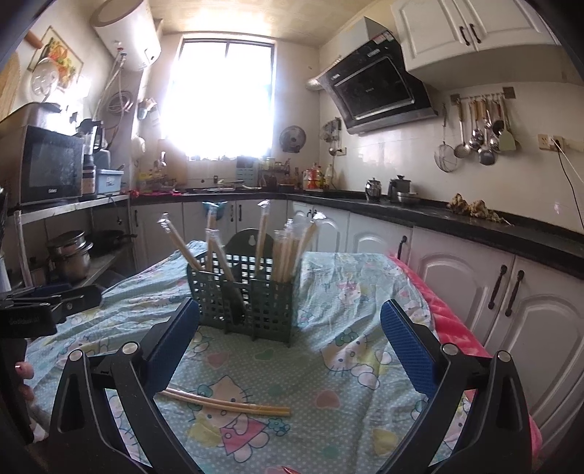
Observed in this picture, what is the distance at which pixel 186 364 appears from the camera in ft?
0.827

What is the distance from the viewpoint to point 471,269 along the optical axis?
47.8 cm

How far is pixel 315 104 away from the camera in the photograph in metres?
2.212

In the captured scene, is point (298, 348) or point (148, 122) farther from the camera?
point (148, 122)

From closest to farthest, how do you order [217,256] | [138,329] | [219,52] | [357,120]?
[217,256] < [138,329] < [357,120] < [219,52]

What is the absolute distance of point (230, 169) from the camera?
2.078 metres

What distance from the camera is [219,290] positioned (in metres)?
0.324

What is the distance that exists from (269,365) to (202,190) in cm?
177.5

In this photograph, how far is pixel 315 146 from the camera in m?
2.293

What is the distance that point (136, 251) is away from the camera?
141.8 cm

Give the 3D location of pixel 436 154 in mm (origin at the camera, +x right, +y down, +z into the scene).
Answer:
(836, -485, 1013)

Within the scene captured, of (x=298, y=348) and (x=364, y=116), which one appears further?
(x=364, y=116)

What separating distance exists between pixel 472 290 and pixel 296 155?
2.108m

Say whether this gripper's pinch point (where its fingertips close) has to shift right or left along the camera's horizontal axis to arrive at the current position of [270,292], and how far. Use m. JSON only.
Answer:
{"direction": "left", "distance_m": 0.029}

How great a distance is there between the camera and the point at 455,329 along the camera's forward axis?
1.018 feet

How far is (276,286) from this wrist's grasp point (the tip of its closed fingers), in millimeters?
174

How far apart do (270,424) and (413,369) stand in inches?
7.53

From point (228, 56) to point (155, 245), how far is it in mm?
2205

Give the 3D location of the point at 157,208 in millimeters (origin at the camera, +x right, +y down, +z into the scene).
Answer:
(-965, -232, 1425)

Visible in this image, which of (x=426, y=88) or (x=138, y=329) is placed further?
(x=426, y=88)

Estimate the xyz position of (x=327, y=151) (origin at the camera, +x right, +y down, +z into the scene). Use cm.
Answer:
(38.8, -90.8, 215.4)

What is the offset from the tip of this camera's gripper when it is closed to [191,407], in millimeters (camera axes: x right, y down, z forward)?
(-114, 155, 55)

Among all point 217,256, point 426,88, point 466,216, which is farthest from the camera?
point 426,88

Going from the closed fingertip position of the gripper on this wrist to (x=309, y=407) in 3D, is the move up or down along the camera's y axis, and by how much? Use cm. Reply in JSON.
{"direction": "down", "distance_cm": 15.3}

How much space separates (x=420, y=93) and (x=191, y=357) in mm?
1490

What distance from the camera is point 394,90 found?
1.055m

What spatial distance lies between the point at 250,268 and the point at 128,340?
25.3 centimetres
